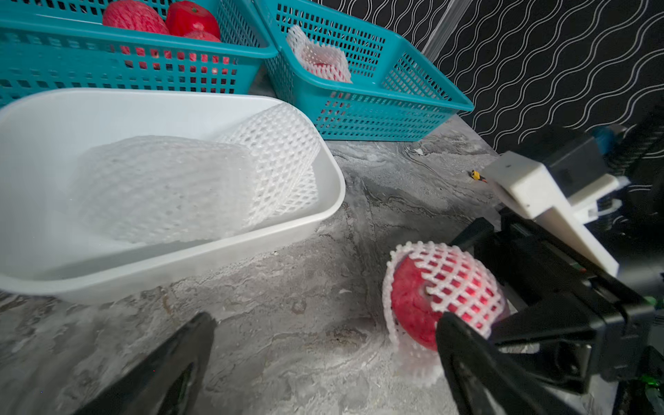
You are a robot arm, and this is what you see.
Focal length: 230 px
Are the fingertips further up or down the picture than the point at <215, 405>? Up
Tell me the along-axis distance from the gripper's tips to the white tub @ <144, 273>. About 4.1 cm
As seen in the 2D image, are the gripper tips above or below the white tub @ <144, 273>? Below
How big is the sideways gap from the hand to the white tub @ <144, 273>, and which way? Left: 10.8 cm
